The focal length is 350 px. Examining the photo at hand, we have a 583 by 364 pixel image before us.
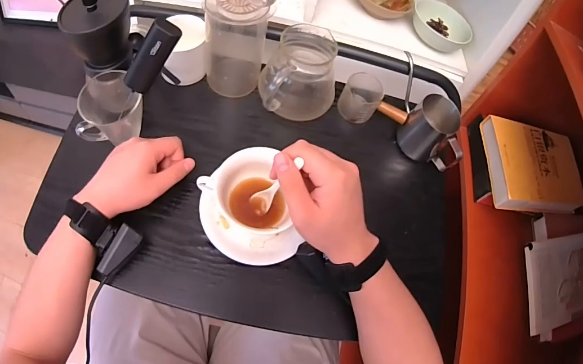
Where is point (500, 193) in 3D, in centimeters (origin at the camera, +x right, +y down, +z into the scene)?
(36.6, 2.9, 52.4)

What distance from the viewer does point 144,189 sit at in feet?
1.20

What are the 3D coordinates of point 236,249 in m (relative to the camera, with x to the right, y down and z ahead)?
(-0.065, 0.081, 0.403)

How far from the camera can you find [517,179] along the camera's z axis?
0.52 meters

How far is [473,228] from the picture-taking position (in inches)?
22.40

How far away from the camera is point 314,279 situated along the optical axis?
1.341 feet

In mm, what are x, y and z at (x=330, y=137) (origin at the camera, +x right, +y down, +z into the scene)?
(60, -67, 519)

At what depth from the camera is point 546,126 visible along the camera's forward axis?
604 mm

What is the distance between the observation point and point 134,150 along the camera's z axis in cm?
37.3

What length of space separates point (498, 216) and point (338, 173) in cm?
45.2

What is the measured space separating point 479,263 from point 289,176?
438mm

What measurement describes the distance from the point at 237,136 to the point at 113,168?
200 millimetres

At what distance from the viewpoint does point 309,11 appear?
55.9cm

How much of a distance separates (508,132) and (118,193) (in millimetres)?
641

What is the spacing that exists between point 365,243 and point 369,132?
23.3 cm

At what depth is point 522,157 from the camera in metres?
0.54

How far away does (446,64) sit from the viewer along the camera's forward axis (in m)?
0.61

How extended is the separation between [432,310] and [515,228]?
0.28 meters
